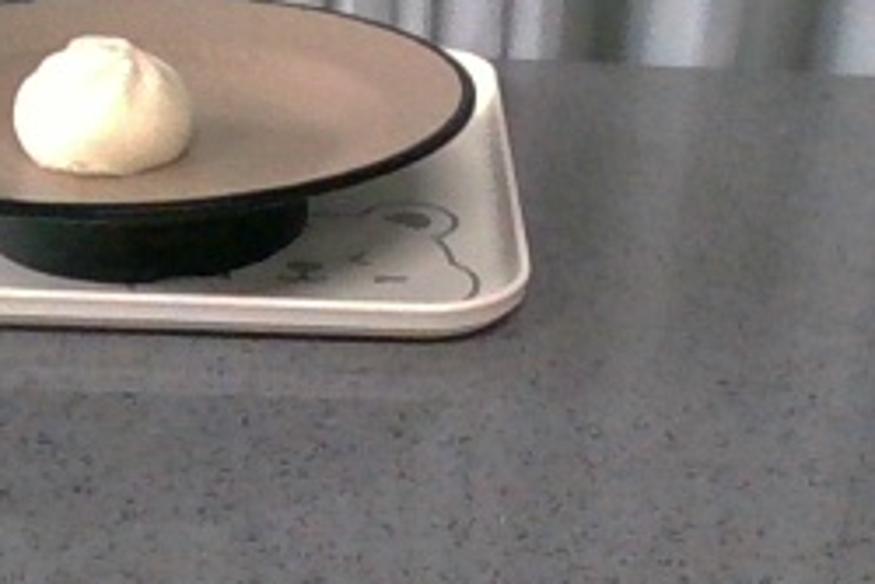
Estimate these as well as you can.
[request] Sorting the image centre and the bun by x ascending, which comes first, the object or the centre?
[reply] the object
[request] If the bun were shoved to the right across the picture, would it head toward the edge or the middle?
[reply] the middle
